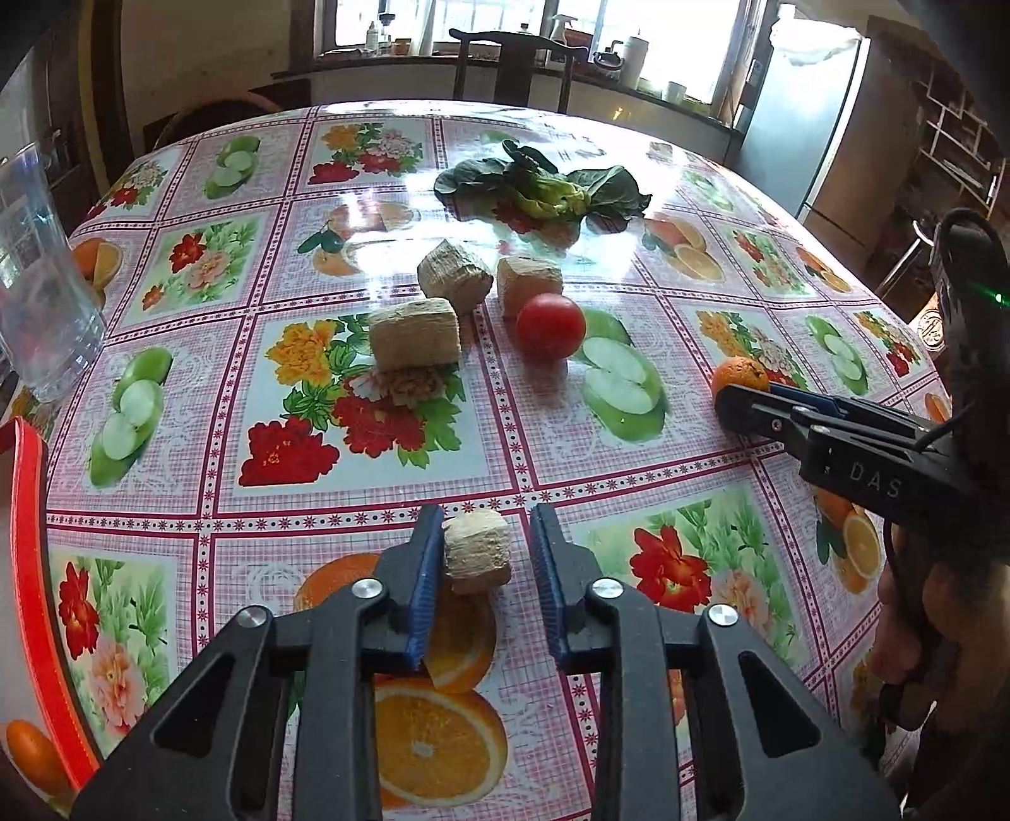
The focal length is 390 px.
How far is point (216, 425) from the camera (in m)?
0.138
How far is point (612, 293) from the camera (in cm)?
22.0
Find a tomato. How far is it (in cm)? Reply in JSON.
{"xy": [548, 323], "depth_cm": 16.4}
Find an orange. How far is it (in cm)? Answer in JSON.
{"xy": [443, 745], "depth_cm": 8.5}
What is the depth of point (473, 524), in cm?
10.9
